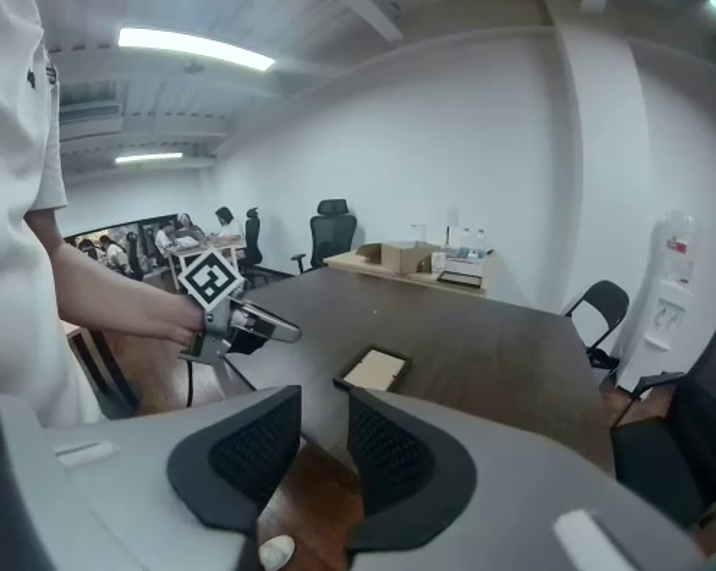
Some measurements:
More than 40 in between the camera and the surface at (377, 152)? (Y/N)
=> Y
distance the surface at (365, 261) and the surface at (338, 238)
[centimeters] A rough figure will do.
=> 90 cm
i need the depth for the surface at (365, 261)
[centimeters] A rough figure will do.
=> 131 cm
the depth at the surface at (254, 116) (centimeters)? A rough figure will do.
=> 244 cm
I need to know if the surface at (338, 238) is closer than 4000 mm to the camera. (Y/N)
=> Y
